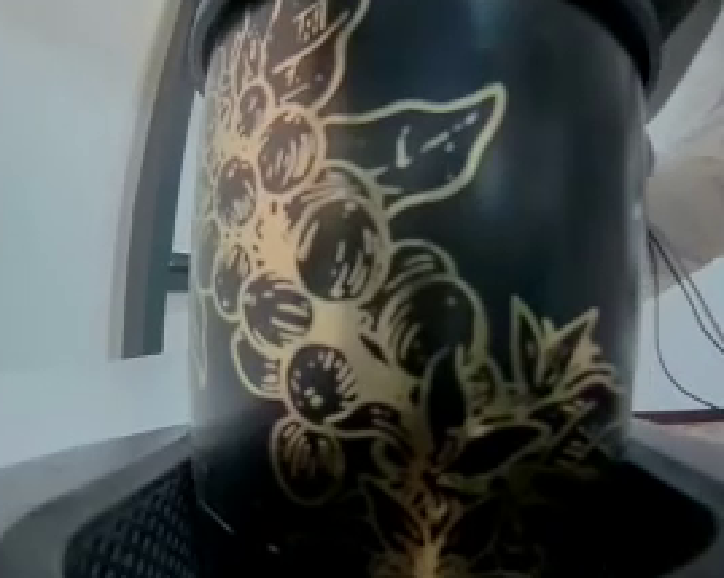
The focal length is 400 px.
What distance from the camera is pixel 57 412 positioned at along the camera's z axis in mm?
790

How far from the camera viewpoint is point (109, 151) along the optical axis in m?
0.881

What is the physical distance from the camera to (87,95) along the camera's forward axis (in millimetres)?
783

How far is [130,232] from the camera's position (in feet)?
3.109

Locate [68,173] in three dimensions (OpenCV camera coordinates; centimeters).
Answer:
(-65.3, -23.2, 77.8)

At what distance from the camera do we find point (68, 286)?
81.4 centimetres

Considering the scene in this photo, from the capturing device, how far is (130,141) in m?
0.934

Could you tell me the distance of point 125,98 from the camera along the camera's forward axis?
89.5 centimetres

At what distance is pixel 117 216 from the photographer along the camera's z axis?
933mm

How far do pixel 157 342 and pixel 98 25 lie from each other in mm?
804

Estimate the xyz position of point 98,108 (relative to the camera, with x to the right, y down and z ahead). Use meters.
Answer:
(-0.640, -0.405, 0.824)

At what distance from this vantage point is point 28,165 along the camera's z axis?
0.676 m

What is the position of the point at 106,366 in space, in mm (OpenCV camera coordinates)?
(-622, 205, 929)
